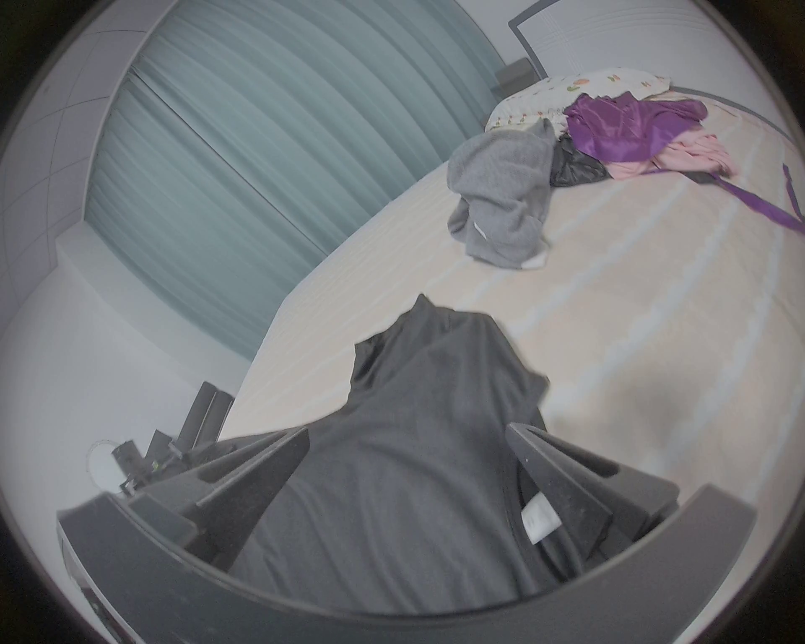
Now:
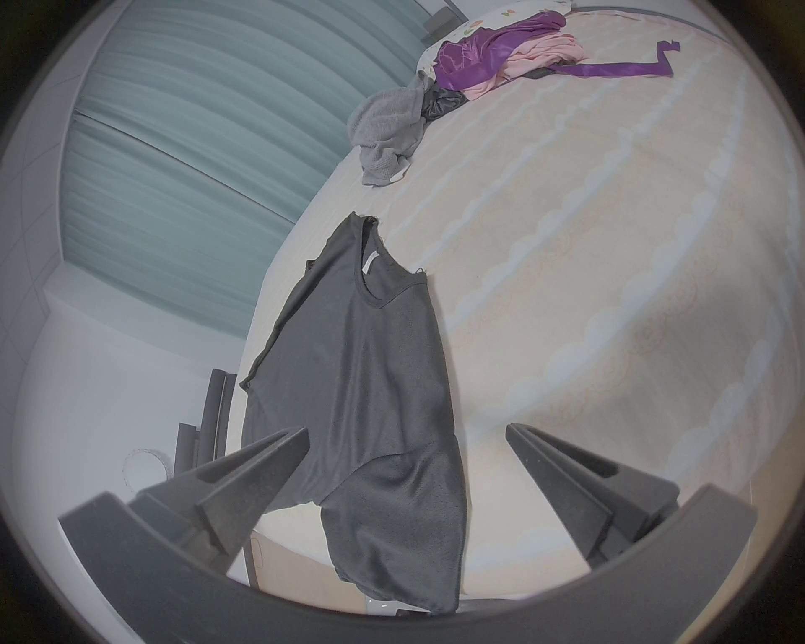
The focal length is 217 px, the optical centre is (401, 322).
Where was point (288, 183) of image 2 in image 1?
[327, 211]
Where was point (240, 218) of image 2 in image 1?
[269, 235]
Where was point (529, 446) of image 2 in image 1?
on the gripper
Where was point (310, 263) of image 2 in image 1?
[360, 345]
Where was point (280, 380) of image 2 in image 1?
[296, 510]
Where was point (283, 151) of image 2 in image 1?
[330, 176]
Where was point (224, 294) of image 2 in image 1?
[234, 308]
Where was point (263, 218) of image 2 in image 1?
[292, 241]
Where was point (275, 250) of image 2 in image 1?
[298, 277]
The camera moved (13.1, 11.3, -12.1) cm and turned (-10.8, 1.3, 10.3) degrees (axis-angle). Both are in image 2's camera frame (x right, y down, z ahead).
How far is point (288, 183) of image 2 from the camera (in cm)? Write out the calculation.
Same point in image 1: (327, 211)
Lens distortion: too large to triangulate
Depth ≈ 122.2 cm
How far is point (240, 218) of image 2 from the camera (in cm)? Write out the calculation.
Same point in image 1: (269, 235)
Lens distortion: too large to triangulate
Depth ≈ 128.4 cm
